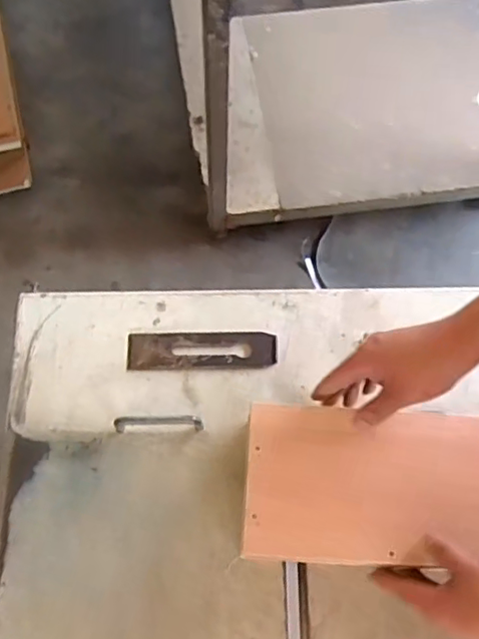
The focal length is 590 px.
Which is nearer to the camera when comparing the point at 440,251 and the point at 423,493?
the point at 423,493

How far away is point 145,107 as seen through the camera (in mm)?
1614

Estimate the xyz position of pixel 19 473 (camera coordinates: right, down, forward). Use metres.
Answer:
(-0.230, 0.161, 0.600)

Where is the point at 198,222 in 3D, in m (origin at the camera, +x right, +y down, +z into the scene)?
(-0.102, -0.237, 1.516)

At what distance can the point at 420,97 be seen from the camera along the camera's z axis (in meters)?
1.38

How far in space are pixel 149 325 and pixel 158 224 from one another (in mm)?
890

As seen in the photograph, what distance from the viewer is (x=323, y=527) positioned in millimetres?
519

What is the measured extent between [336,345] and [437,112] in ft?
3.05

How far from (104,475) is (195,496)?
9.9 centimetres

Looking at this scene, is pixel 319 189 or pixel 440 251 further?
pixel 440 251

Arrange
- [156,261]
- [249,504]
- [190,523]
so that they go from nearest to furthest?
[249,504]
[190,523]
[156,261]

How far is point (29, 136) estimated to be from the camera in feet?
4.89

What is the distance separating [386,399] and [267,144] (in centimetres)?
96.5

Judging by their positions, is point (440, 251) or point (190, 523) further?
point (440, 251)

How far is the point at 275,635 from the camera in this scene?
551 mm

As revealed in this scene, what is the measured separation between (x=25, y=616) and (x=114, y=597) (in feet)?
0.29

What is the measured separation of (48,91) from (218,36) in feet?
2.50

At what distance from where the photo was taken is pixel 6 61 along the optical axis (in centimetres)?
142.9

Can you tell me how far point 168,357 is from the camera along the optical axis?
25.89 inches

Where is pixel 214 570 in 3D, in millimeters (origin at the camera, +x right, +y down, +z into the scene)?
(-25, 253, 568)

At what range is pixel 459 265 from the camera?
1.50 metres

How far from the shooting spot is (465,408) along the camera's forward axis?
25.22 inches

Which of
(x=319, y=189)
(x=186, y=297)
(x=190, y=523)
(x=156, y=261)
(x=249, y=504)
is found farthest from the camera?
(x=156, y=261)
